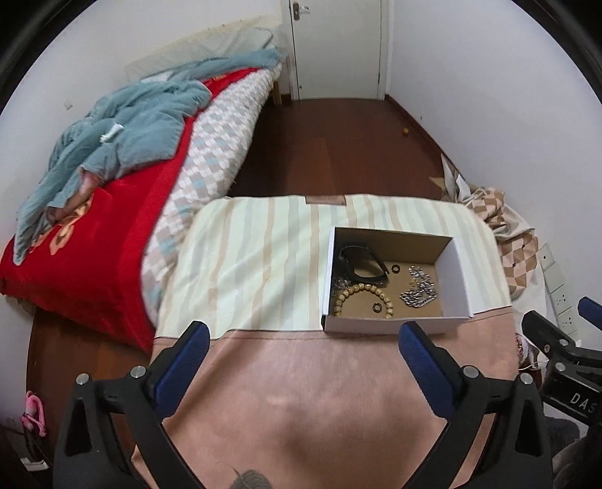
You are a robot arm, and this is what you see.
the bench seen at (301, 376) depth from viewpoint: 26 centimeters
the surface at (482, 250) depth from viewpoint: 33 centimeters
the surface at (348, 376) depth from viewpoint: 25 centimeters
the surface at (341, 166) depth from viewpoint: 120 centimeters
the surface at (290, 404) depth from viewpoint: 24 centimeters
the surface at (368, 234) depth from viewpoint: 29 centimeters
